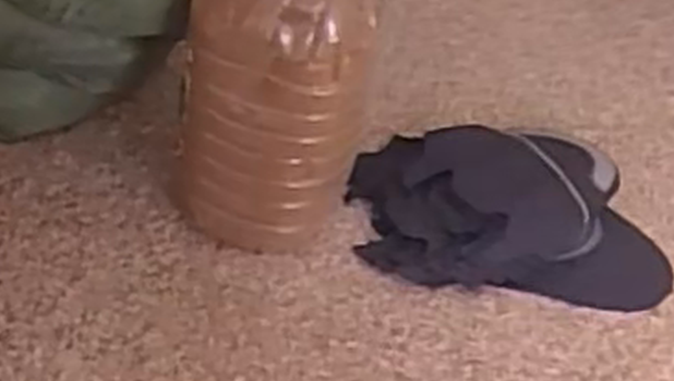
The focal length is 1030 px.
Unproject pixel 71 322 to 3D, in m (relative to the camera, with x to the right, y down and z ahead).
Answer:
(-0.262, 0.130, 1.001)

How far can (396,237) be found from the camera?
3.544ft

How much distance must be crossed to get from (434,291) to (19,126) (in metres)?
0.511

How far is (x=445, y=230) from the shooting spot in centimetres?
106.9

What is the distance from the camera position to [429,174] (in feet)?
3.533

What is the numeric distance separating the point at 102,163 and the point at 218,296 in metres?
0.236

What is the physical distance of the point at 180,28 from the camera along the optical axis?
0.956 meters

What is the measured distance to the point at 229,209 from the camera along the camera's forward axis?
1.046 meters

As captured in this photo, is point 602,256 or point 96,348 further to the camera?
point 602,256

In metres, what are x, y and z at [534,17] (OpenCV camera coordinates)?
(0.238, -0.210, 1.290)

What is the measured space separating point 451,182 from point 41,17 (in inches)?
17.41

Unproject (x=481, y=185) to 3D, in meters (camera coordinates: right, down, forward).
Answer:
(0.145, -0.004, 1.068)

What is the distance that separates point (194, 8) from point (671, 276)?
0.559 metres

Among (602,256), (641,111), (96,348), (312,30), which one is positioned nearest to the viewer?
(312,30)

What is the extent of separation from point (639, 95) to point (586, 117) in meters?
0.076

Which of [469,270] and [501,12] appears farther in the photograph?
[501,12]

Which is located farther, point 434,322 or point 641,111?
point 641,111

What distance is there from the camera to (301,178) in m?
0.997

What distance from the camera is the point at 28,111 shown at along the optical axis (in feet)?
3.784

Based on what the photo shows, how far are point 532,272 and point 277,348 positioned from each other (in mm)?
272

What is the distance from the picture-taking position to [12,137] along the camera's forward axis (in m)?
1.185

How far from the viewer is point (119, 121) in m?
1.186

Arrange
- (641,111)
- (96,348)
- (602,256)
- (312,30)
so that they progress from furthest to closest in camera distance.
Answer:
(641,111)
(602,256)
(96,348)
(312,30)
